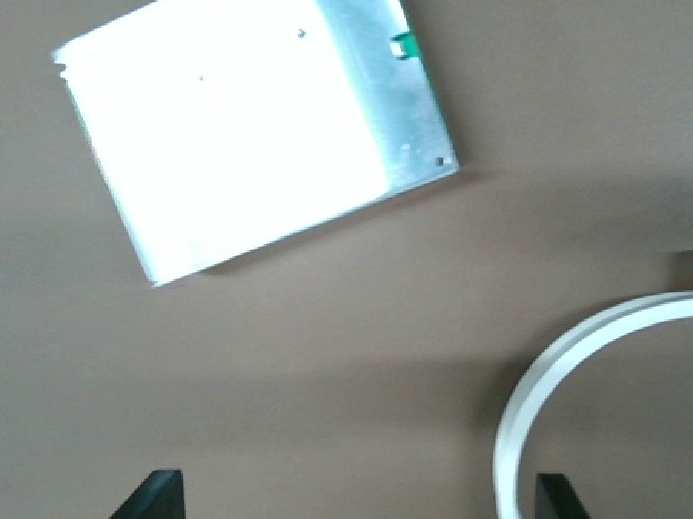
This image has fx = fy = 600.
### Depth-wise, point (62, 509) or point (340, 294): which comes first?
point (340, 294)

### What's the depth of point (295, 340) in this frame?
approximately 279 millimetres

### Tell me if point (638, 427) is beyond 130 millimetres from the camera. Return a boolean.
true

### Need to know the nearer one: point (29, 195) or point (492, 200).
point (492, 200)

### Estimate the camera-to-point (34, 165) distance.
approximately 291 millimetres

